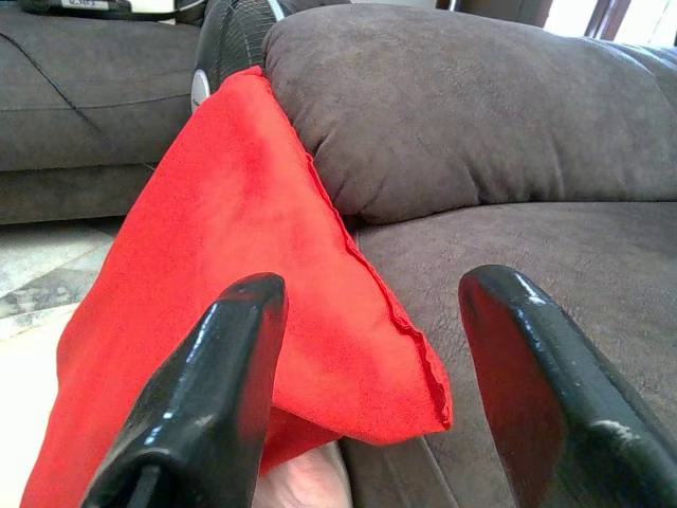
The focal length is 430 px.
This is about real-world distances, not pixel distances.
[INFO] the point at [517, 130] ↔ the point at [150, 253] distance: 0.347 m
[INFO] the point at [307, 119] camera depth: 0.369 m
[INFO] the point at [519, 365]/the point at [517, 130] farther from lens: the point at [517, 130]
[INFO] distance camera to the point at [214, 329]: 0.071 m
[INFO] depth diff the point at [306, 170] - the point at [201, 339]: 0.246 m
[INFO] the point at [150, 253] depth (from camera): 0.350 m
[INFO] 3D distance between the point at [307, 119] and the point at [201, 339]: 0.326 m
